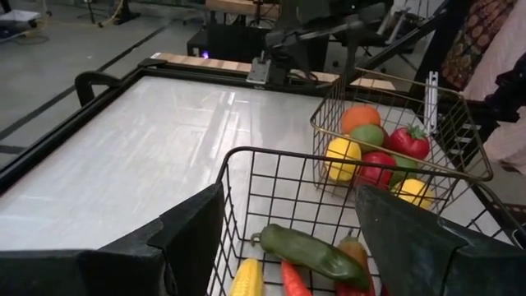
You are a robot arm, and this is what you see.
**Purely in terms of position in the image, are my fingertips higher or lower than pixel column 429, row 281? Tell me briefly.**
The fingertips are higher in the image.

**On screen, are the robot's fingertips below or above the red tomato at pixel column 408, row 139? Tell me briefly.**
In the picture, the robot's fingertips are below the red tomato at pixel column 408, row 139.

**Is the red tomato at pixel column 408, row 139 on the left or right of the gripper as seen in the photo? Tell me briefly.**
right

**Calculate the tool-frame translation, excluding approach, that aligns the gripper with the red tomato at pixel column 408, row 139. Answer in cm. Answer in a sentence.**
Shift 24.3 cm to the right and 8.7 cm down.

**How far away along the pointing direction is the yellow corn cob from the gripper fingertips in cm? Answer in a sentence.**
That'd be 9.9 cm.

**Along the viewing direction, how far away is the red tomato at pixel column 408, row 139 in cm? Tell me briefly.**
Roughly 47.3 cm from the viewpoint.

